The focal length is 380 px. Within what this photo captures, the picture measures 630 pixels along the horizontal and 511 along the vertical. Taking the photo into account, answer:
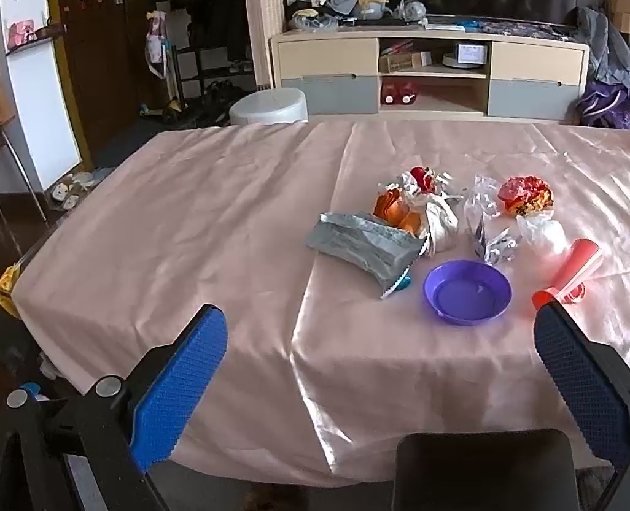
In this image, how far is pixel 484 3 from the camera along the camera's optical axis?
1.475 metres

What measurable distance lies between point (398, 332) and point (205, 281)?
19.5cm

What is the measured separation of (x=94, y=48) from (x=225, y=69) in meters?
0.860

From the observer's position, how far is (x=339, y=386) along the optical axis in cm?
30.5

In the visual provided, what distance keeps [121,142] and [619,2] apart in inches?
113.80

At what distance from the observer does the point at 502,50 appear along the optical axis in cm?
130.1

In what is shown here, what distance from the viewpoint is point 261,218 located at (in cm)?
44.7

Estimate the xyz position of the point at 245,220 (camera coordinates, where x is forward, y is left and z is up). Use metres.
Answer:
(0.449, 0.083, 0.040)

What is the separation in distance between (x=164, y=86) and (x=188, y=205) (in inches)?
80.49

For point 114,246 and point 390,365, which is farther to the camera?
point 114,246

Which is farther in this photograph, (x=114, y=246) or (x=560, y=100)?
(x=560, y=100)

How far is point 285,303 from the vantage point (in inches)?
13.24

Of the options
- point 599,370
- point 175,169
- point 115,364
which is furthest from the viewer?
point 175,169

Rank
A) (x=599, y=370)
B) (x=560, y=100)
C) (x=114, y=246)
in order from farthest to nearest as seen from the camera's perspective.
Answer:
(x=560, y=100)
(x=114, y=246)
(x=599, y=370)

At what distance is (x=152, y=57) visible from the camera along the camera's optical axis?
6.309ft

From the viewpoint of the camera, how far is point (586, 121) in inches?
51.39

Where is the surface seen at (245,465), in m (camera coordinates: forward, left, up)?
(0.425, 0.098, -0.268)

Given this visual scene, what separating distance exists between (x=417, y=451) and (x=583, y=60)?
1742 millimetres

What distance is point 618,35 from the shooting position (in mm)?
1151

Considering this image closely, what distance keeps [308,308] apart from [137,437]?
0.872ft

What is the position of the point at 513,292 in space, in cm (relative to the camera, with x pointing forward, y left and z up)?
(30.5, -17.5, -3.8)

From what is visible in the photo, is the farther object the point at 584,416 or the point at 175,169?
the point at 175,169

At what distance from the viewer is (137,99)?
220.9cm
